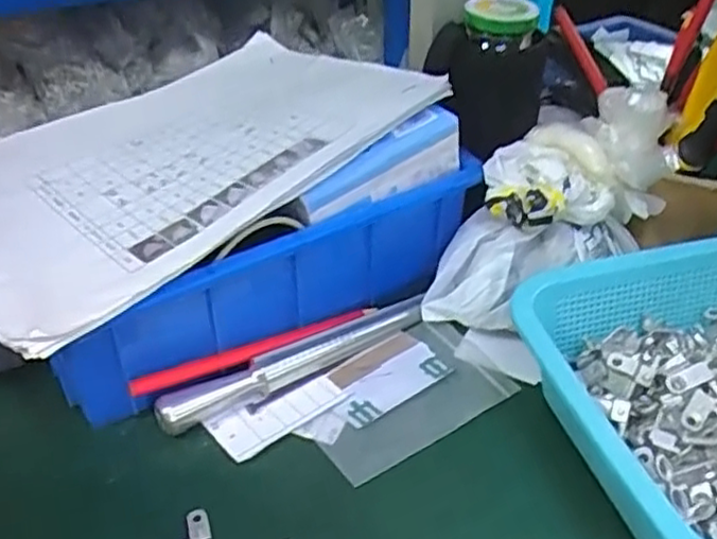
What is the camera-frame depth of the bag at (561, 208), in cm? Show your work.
Edges: (422, 314), (670, 152)
True size parallel to the image plane ≈ 19.1 cm
Apparent size = sqrt((670 - 422)^2 + (314 - 152)^2) = 296 px
Focal length ≈ 720 px
Depth = focal length * true size / apparent size = 720 * 19.1 / 296 = 46.5 cm
